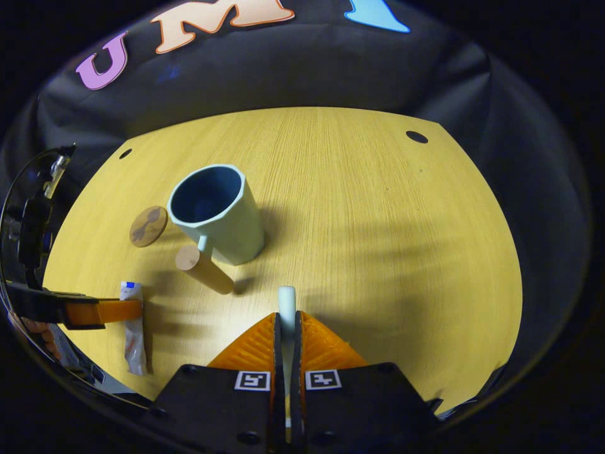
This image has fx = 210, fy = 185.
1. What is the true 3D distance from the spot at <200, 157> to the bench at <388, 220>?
Somewhere around 37.1 cm.
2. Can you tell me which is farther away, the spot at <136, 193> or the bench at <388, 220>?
That's the spot at <136, 193>.
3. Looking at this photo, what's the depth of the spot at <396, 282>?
Close to 21.0 cm.
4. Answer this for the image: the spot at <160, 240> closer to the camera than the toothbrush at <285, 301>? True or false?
false
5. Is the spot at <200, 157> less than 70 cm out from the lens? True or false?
true
